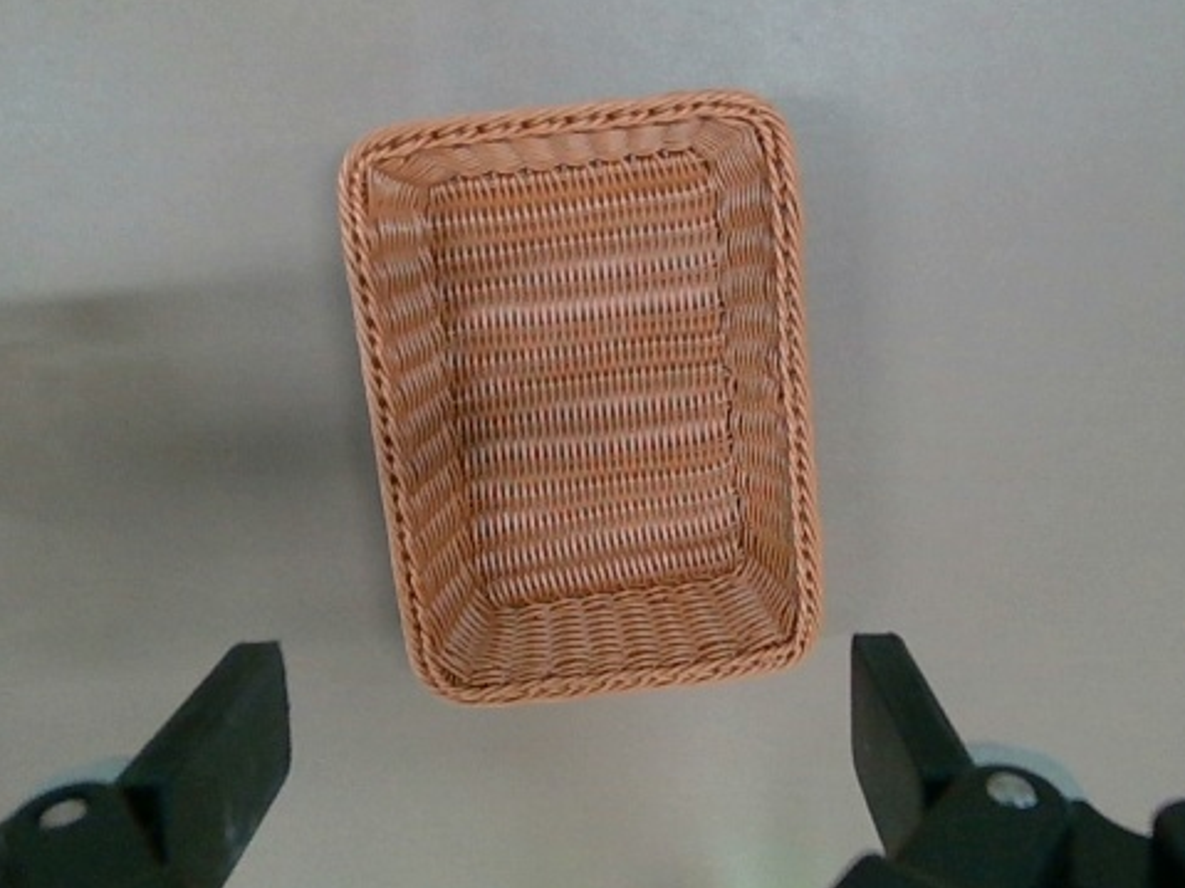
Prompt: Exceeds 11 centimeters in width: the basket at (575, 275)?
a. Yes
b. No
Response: a.

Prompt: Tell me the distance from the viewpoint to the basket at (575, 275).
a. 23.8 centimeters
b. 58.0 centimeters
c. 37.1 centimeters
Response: b.

